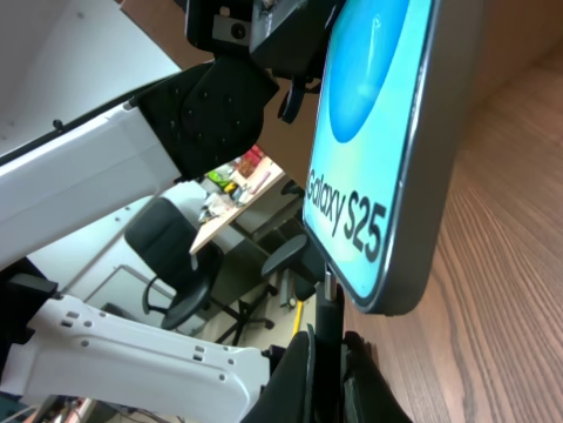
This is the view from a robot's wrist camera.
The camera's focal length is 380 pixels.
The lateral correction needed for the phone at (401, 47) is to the right.
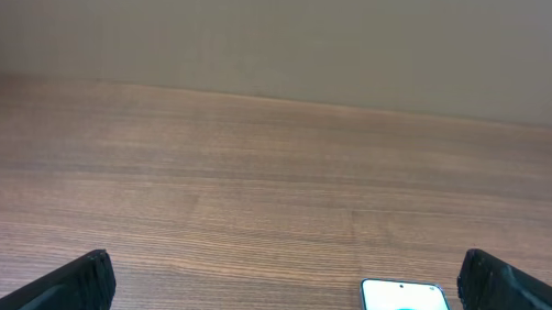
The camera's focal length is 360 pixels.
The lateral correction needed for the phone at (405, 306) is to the right.
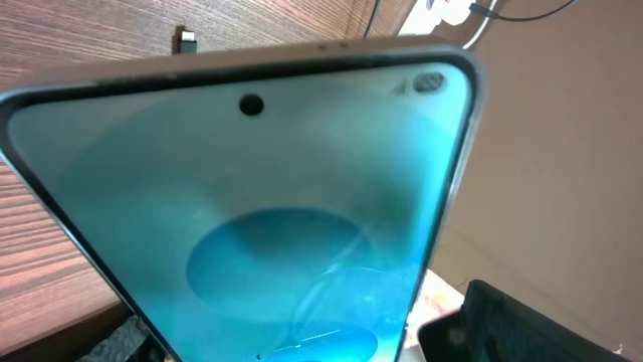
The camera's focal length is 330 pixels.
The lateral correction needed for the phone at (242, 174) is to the left.
